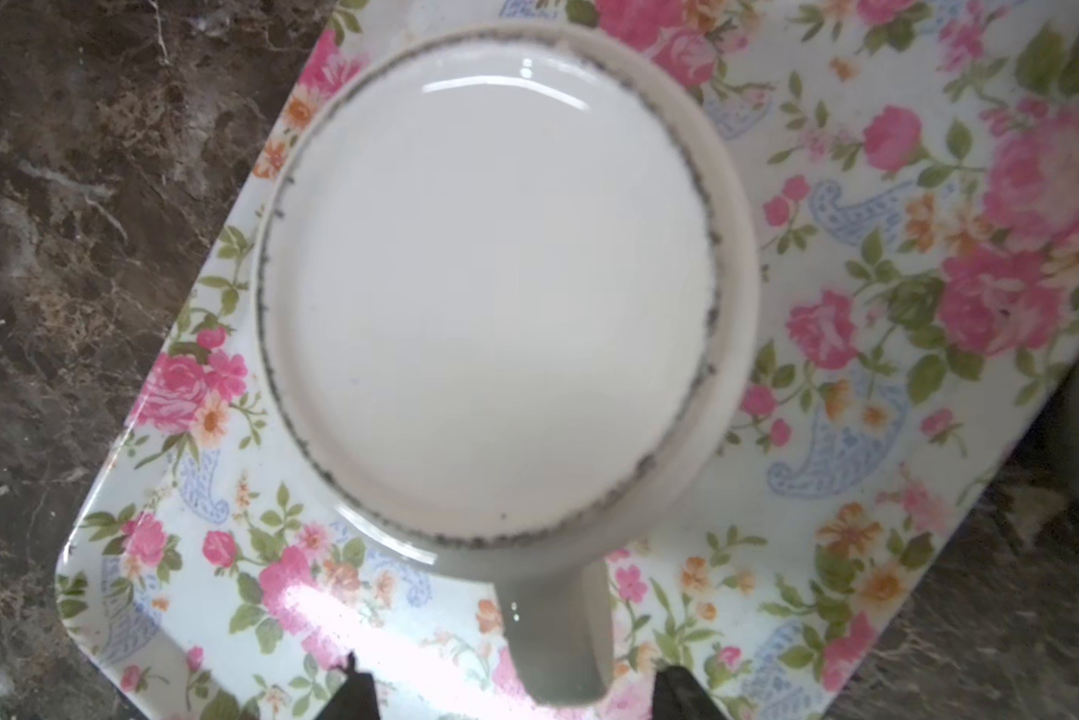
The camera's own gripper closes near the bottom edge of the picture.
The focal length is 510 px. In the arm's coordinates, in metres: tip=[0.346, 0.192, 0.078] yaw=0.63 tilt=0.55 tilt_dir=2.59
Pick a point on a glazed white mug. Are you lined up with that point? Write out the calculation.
Glazed white mug: at (506, 272)
Spot straight below the gripper: (561, 591)
Offset right in the picture ≈ 0.004 m
Offset up in the picture ≈ 0.067 m
Picture right, in the arm's axes = (cos(yaw), sin(yaw)) = (cos(0.63), sin(0.63)) = (0.808, 0.589)
Picture up, in the arm's axes = (-sin(yaw), cos(yaw)) = (-0.589, 0.808)
Move = offset right × picture right + offset up × picture up = 0.004 × (0.808, 0.589) + 0.067 × (-0.589, 0.808) = (-0.036, 0.056) m
Goal = tip + move = (0.346, 0.192) + (-0.036, 0.056) = (0.310, 0.248) m
Length of the move = √((-0.036)² + 0.056²) = 0.067 m
Lined up (within 0.02 m)? 0.067 ≥ 0.02, so no
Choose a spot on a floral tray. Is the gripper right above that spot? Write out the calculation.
Floral tray: at (970, 123)
Spot straight below the gripper: (561, 591)
Offset right in the picture ≈ 0.109 m
Offset up in the picture ≈ 0.119 m
Picture right, in the arm's axes = (cos(yaw), sin(yaw)) = (cos(0.63), sin(0.63)) = (0.808, 0.589)
Picture up, in the arm's axes = (-sin(yaw), cos(yaw)) = (-0.589, 0.808)
Move = offset right × picture right + offset up × picture up = 0.109 × (0.808, 0.589) + 0.119 × (-0.589, 0.808) = (0.018, 0.160) m
Goal = tip + move = (0.346, 0.192) + (0.018, 0.160) = (0.364, 0.352) m
Length of the move = √(0.018² + 0.160²) = 0.161 m
Lined up (within 0.02 m)? 0.161 ≥ 0.02, so no
